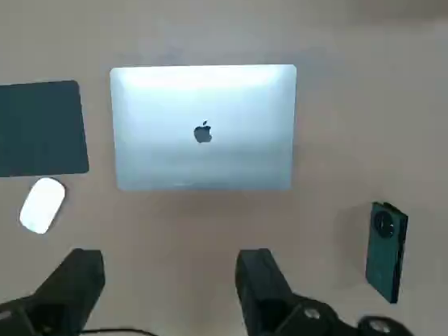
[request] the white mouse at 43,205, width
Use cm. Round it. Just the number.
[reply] 6
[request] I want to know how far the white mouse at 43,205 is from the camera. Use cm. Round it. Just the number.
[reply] 56
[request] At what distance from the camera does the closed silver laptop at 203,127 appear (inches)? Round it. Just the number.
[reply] 21
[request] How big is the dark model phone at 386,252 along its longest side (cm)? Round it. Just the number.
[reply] 16
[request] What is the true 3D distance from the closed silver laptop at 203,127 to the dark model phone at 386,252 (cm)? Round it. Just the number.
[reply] 38
